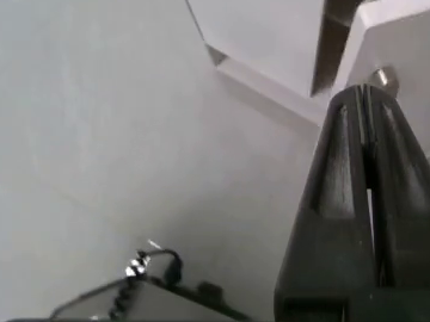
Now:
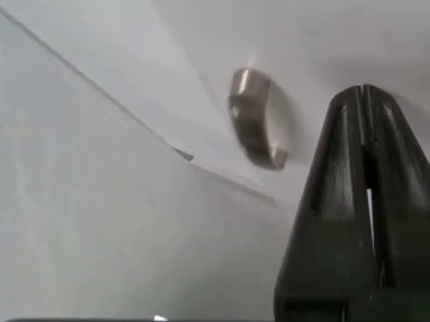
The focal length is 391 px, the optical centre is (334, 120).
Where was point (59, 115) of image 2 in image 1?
[104, 13]
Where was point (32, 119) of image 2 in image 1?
[80, 14]
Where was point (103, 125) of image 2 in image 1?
[143, 26]
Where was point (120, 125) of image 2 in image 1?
[157, 28]
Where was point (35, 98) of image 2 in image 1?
out of view
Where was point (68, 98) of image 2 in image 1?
out of view
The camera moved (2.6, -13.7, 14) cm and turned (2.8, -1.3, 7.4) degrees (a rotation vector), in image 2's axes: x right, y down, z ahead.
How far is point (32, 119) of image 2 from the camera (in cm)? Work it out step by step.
In image 1: (80, 14)
Lens distortion: small
Corrected for the turn = (80, 14) rotated by (-2.8, 1.3, -7.4) degrees = (85, 68)
Disparity in x = 85 - 32 = 53 px
Pixels from centre = 85 - 334 = -249 px
Depth = (focal length * move right - pixels from centre * move ahead) / disparity = (391 * 2.6 - (-249) * 14) / 53 = (1016.6 - (-3486)) / 53 = 4502.6 / 53 = 85.0 cm
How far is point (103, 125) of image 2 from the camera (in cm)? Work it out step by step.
In image 1: (143, 26)
Lens distortion: small
Corrected for the turn = (143, 26) rotated by (-2.8, 1.3, -7.4) degrees = (146, 71)
Disparity in y = 71 - 125 = -54 px
Pixels from centre = 71 - 120 = -49 px
Depth = (focal length * move down - pixels from centre * move ahead) / disparity = (391 * (-13.7) - (-49) * 14) / (-54) = (-5356.7 - (-686)) / (-54) = -4670.7 / (-54) = 86.5 cm
